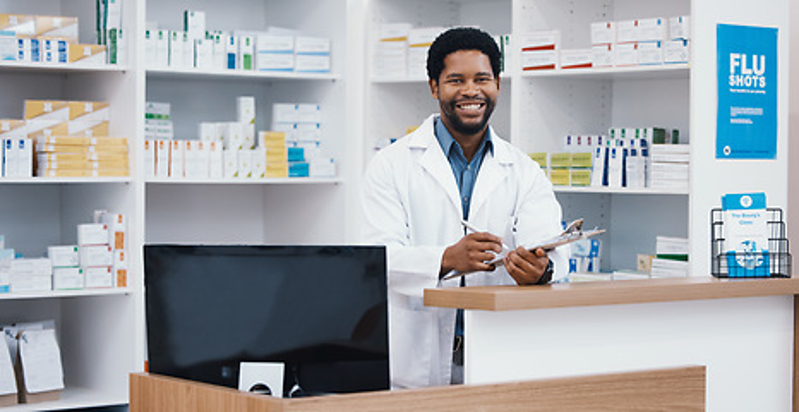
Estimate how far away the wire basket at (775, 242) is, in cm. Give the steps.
Opposite edges: (710, 245), (789, 245)
True size ≈ 20.0 cm
Size in the image = 789 - 710 = 79 px
Focal length ≈ 1150 px
Depth = focal length × true size / size in the image = 1150 × 20.0 / 79 = 291.1 cm
